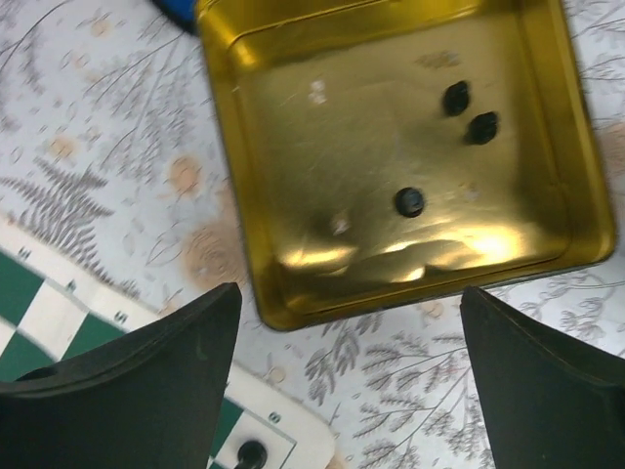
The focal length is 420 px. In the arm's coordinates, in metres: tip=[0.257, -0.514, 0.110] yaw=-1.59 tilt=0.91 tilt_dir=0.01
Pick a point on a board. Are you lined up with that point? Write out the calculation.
Board: at (32, 313)
Going straight down, the gripper lands at: (360, 276)
Gap right in the image ≈ -0.203 m
Gap up in the image ≈ -0.023 m
Image right, in the arm's axes = (cos(yaw), sin(yaw)) = (cos(-1.59), sin(-1.59)) = (-0.019, -1.000)
Image up, in the arm's axes = (-sin(yaw), cos(yaw)) = (1.000, -0.019)
Move = gap right · image right + gap up · image up = -0.203 · (-0.019, -1.000) + (-0.023) · (1.000, -0.019) = (-0.019, 0.203) m
Target = tip + move = (0.257, -0.514) + (-0.019, 0.203) = (0.238, -0.311) m
Distance to move = √((-0.019)² + 0.203²) = 0.204 m
Lined up (within 0.02 m)? 0.204 ≥ 0.02, so no
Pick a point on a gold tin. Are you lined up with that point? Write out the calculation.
Gold tin: at (334, 70)
Going straight down, the gripper lands at: (360, 276)
Gap right in the image ≈ -0.015 m
Gap up in the image ≈ 0.122 m
Image right, in the arm's axes = (cos(yaw), sin(yaw)) = (cos(-1.59), sin(-1.59)) = (-0.019, -1.000)
Image up, in the arm's axes = (-sin(yaw), cos(yaw)) = (1.000, -0.019)
Move = gap right · image right + gap up · image up = -0.015 · (-0.019, -1.000) + 0.122 · (1.000, -0.019) = (0.122, 0.013) m
Target = tip + move = (0.257, -0.514) + (0.122, 0.013) = (0.379, -0.501) m
Distance to move = √(0.122² + 0.013²) = 0.123 m
Lined up (within 0.02 m)? 0.123 ≥ 0.02, so no
